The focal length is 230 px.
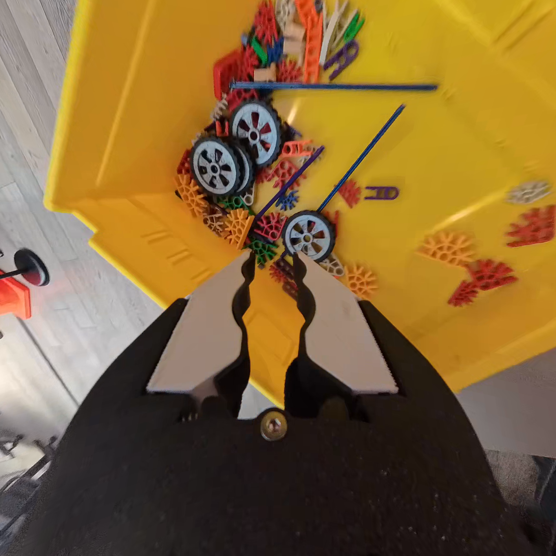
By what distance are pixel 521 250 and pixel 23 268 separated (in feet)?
7.05

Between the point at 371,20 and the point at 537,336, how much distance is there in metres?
0.21

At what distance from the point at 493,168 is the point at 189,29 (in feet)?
0.67

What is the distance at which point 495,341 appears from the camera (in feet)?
0.51

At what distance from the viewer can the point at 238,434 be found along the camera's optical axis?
51mm

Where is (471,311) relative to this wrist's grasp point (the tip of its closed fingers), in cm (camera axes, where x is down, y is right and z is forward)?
(4.1, 15.2, 3.1)

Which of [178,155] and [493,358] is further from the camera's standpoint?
[178,155]

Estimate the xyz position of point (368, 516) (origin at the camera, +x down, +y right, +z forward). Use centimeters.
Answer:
(4.1, 1.6, 4.0)

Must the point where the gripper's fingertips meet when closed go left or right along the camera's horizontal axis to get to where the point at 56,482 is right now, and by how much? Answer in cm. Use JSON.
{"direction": "left", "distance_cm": 4.4}

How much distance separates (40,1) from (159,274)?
1.45 m

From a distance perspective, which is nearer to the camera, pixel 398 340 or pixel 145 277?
pixel 398 340

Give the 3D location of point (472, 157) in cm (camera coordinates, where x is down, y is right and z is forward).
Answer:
(-7.9, 12.8, 15.4)

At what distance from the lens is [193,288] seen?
6.59 inches

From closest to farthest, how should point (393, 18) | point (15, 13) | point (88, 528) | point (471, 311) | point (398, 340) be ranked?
point (88, 528)
point (398, 340)
point (393, 18)
point (471, 311)
point (15, 13)

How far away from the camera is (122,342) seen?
1505mm

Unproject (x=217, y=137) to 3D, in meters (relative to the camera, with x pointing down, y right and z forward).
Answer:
(-0.103, -0.044, 0.171)

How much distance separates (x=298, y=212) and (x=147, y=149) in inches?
4.70

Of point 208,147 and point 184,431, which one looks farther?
point 208,147

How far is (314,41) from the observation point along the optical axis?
154 mm

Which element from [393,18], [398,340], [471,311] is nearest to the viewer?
[398,340]

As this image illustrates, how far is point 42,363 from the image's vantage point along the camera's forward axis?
1.94m

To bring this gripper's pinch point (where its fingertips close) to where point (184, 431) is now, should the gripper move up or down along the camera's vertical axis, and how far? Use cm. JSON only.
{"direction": "down", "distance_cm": 4.8}

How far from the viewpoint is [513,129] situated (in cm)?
12.9

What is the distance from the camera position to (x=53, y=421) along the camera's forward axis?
234.6 cm

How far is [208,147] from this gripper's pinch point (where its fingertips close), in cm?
10.3

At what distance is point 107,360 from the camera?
1.64 metres

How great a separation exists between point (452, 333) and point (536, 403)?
0.11m
